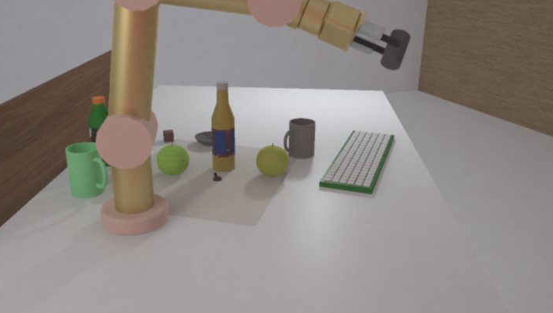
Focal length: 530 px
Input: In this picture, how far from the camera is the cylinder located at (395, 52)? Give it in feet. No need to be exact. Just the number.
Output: 3
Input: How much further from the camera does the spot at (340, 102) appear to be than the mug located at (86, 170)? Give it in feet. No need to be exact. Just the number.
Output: 3
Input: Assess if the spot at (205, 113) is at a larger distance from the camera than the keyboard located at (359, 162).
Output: yes
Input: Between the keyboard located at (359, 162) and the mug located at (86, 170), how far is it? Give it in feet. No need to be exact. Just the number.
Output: 2
